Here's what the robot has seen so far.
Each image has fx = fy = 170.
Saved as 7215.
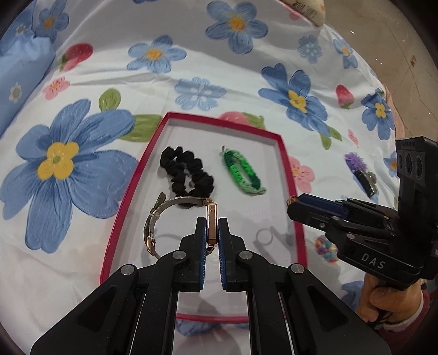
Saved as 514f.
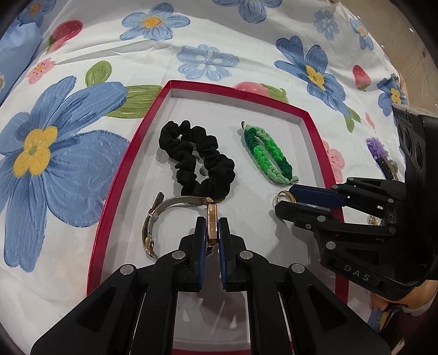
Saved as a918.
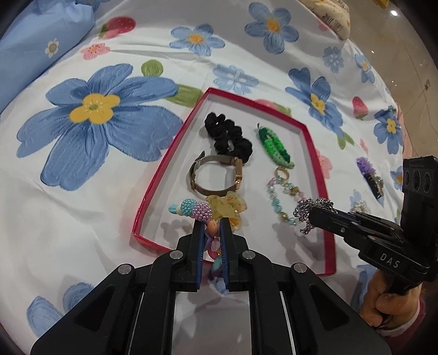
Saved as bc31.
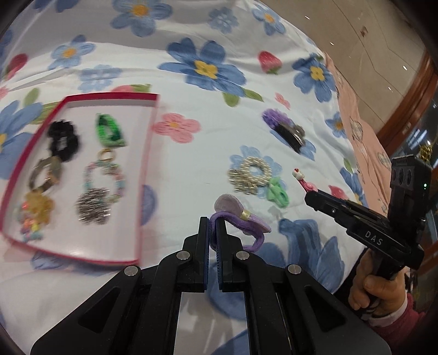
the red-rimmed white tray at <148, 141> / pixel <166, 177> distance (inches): 2.8
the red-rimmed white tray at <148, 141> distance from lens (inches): 9.4
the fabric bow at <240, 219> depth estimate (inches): 4.7
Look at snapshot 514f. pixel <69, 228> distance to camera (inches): 3.9
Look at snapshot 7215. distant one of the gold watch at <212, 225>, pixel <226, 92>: pixel <226, 92>
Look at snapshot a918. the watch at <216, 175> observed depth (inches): 8.0
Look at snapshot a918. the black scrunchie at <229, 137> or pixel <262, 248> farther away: black scrunchie at <229, 137>
